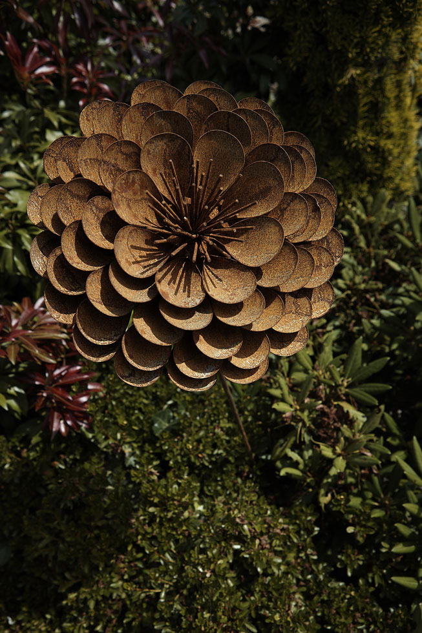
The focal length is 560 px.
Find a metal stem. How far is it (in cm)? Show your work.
Position in the image: (236, 416)
Endpoints: (220, 371), (253, 463)
Span in the image = √((253 − 220)² + (463 − 371)²) = 98 px
True span ≈ 14.2 cm
Distance = focal length × true span ÷ span in the image = 560 × 14.2 ÷ 98 = 81.1 cm
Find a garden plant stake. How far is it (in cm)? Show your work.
Position in the image: (185, 235)
Endpoints: (56, 139), (307, 331)
Span in the image = √((307 − 56)² + (331 − 139)²) = 316 px
True span ≈ 35.8 cm
Distance = focal length × true span ÷ span in the image = 560 × 35.8 ÷ 316 = 63.4 cm
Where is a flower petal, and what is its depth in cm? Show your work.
Position in the image: (220, 157)
Endpoints: (217, 130), (221, 189)
Span in the image = √((221 − 217)² + (189 − 130)²) = 59 px
True span ≈ 6.8 cm
Distance = focal length × true span ÷ span in the image = 560 × 6.8 ÷ 59 = 64.5 cm
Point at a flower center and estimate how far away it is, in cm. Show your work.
Position in the image: (197, 216)
Endpoints: (150, 206), (251, 227)
Span in the image = √((251 − 150)² + (227 − 206)²) = 103 px
True span ≈ 11.9 cm
Distance = focal length × true span ÷ span in the image = 560 × 11.9 ÷ 103 = 64.7 cm
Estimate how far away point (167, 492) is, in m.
0.942
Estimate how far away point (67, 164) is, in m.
0.640
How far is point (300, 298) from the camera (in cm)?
67.0
